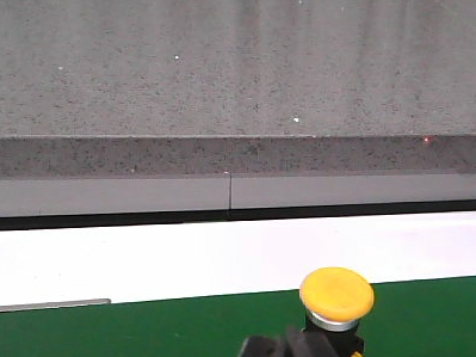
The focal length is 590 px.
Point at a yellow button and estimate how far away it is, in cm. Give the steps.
Position in the image: (337, 294)
Edges: (300, 294), (374, 294)
Size in the image = 374 − 300 = 74 px
Physical size ≈ 4.0 cm
Depth = focal length × physical size ÷ size in the image = 590 × 4.0 ÷ 74 = 31.9 cm
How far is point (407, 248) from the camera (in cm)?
57.3
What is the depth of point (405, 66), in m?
0.70
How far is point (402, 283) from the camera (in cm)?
42.8
